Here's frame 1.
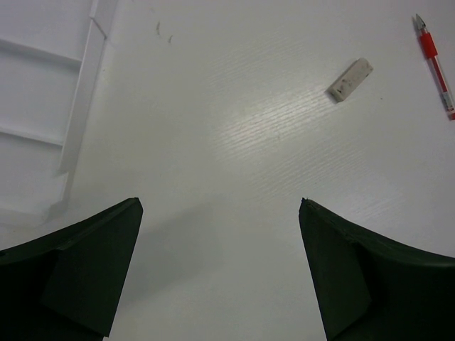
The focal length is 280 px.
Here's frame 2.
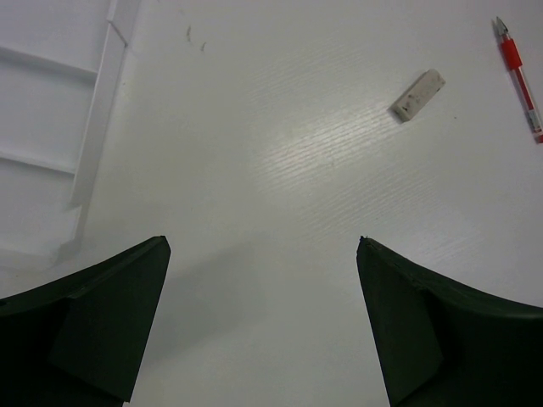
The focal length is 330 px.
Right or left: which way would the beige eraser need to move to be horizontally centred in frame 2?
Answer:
left
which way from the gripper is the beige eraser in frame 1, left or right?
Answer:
right
